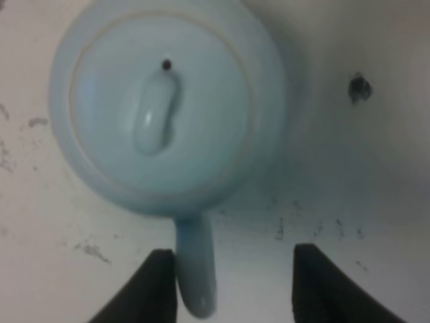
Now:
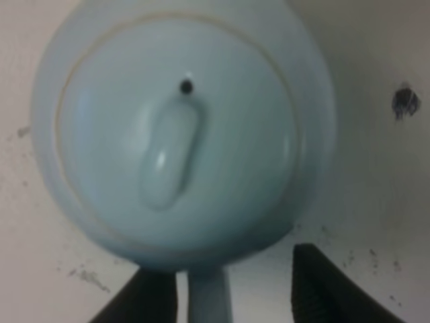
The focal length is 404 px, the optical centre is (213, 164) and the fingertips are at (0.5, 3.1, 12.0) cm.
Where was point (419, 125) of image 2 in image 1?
[373, 109]
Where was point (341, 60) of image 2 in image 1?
[304, 54]
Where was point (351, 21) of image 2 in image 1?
[310, 22]
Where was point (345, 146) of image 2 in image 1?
[309, 128]
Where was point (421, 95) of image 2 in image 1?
[373, 83]
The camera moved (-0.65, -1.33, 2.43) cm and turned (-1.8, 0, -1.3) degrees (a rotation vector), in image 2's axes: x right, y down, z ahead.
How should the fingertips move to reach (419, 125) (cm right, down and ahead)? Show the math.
In image 1: (373, 109)
Lens distortion: small
Corrected for the turn = (373, 109) rotated by (1.8, 0, 1.3) degrees = (375, 100)
Disparity in x = 375 - 419 = -44 px
Pixels from centre = 375 - 213 = 162 px
Depth = (focal length × move right - pixels from centre × move ahead) / disparity = (404 × (-0.65) - 162 × 2.43) / (-44) = (-262.6 - 393.66) / (-44) = -656.26 / (-44) = 14.9 cm
Right of the camera = (x - centre x) × depth / focal length = (419 - 213) × 14.9 / 404 = 7.6 cm
Down from the camera = (y - centre y) × depth / focal length = (125 - 164) × 14.9 / 404 = -1.4 cm
From the fingertips = (right, down, depth) - fingertips = (7.6, -1.4, 14.9) - (0.5, 3.1, 12.0) = (7.1, -4.5, 2.9) cm
If I closed now, would that point be between the fingertips? no
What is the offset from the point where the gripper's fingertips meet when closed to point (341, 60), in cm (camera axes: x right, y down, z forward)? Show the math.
In image 1: (304, 54)
Lens distortion: small
Corrected for the turn = (304, 54) rotated by (1.8, 0, 1.3) degrees = (307, 42)
Disparity in x = 307 - 341 = -34 px
Pixels from centre = 307 - 213 = 94 px
Depth = (focal length × move right - pixels from centre × move ahead) / disparity = (404 × (-0.65) - 94 × 2.43) / (-34) = (-262.6 - 228.42) / (-34) = -491.02 / (-34) = 14.4 cm
Right of the camera = (x - centre x) × depth / focal length = (341 - 213) × 14.4 / 404 = 4.6 cm
Down from the camera = (y - centre y) × depth / focal length = (60 - 164) × 14.4 / 404 = -3.7 cm
From the fingertips = (right, down, depth) - fingertips = (4.6, -3.7, 14.4) - (0.5, 3.1, 12.0) = (4.1, -6.8, 2.4) cm
If I closed now, would that point be between the fingertips? no
